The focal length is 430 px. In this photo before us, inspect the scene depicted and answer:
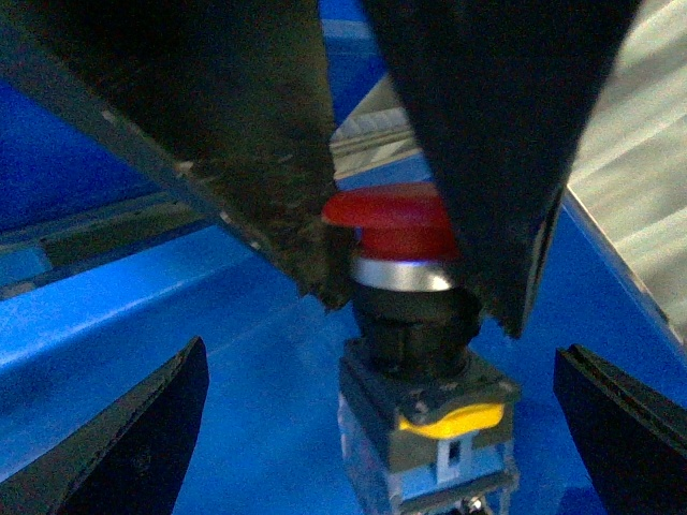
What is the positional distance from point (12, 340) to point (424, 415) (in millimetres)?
108

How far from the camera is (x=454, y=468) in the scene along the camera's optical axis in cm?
10.0

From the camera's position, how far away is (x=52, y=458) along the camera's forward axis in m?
0.065

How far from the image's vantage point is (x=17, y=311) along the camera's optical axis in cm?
11.6

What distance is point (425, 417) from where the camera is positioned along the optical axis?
0.299ft

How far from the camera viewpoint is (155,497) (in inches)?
3.10

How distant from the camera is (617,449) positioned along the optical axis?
80 mm

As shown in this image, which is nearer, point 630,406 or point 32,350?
point 630,406

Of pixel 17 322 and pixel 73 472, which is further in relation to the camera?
pixel 17 322

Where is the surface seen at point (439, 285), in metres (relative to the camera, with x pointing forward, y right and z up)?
(0.086, 0.019, -0.005)

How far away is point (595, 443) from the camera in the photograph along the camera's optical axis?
8.7 centimetres

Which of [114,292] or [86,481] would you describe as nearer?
[86,481]

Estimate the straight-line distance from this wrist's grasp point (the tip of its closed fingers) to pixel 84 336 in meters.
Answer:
0.087

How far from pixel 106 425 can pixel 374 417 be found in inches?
2.23

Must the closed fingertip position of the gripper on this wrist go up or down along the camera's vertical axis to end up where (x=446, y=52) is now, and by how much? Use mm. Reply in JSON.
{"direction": "up", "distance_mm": 47}

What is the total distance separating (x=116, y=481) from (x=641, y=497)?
0.295 feet

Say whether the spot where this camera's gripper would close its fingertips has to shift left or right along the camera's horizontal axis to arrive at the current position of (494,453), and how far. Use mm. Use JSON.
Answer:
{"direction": "right", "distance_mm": 29}

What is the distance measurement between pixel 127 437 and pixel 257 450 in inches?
9.57

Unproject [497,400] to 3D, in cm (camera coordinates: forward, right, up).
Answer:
(9.8, 3.5, -3.2)

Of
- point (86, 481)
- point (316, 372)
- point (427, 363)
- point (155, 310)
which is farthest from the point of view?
point (316, 372)

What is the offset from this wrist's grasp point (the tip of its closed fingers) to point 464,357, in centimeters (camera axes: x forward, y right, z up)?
(0.1, 2.1, 0.0)

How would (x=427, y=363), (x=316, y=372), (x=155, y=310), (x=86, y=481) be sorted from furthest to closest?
(x=316, y=372) > (x=155, y=310) > (x=427, y=363) > (x=86, y=481)

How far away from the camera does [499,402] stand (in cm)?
9.8

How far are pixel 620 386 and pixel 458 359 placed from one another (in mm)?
32

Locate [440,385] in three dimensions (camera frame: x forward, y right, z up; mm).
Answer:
(97, 22, -28)

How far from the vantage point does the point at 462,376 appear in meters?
0.099

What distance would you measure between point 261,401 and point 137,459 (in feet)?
0.809
